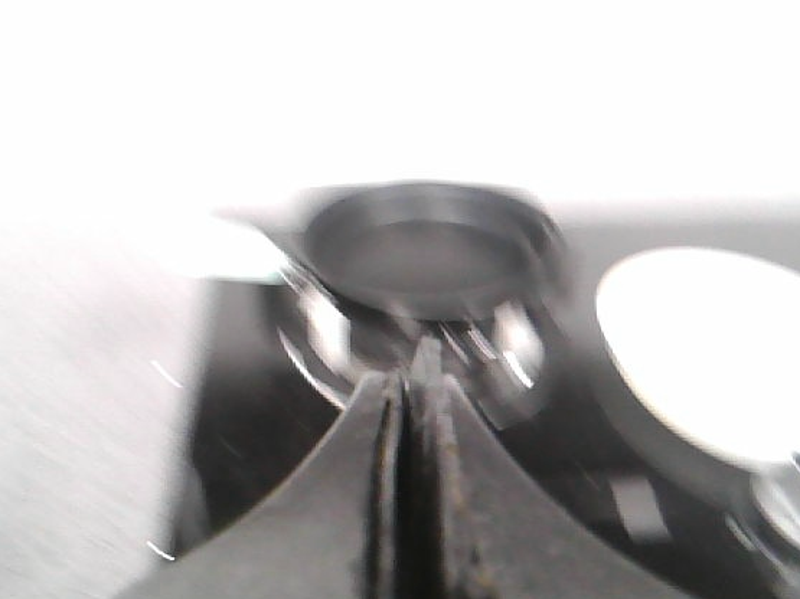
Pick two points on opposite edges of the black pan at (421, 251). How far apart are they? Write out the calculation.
Physical size ≈ 14.9 cm
Opposite edges: (305, 241), (558, 261)
Size in the image = √((558 - 305)² + (261 - 241)²) = 254 px
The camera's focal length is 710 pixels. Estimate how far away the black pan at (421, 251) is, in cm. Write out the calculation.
Distance from the camera = focal length · physical size / size in the image = 710 · 14.9 / 254 = 41.6 cm
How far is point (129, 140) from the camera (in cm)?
66.4
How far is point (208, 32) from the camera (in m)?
0.621
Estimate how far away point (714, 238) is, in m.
0.635
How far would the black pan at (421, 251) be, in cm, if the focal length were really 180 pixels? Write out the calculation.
Distance from the camera = focal length · physical size / size in the image = 180 · 14.9 / 254 = 10.6 cm
